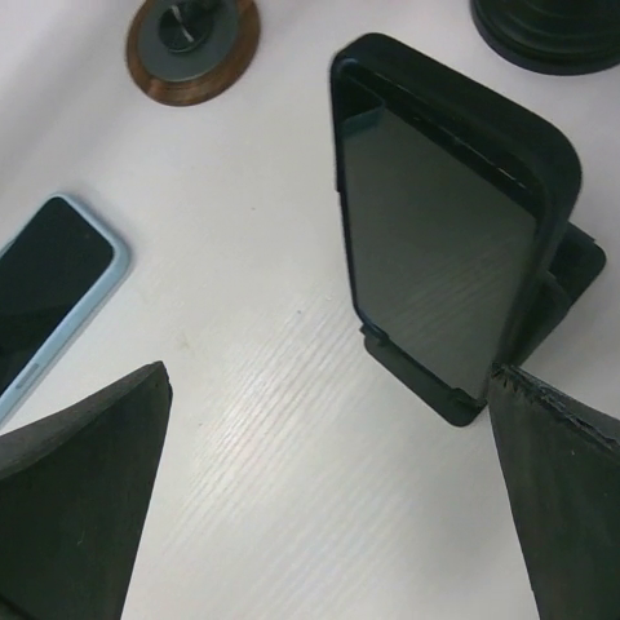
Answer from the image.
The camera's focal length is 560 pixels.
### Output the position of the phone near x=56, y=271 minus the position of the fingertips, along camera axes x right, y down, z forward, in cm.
[-16.8, -4.1, 19.2]

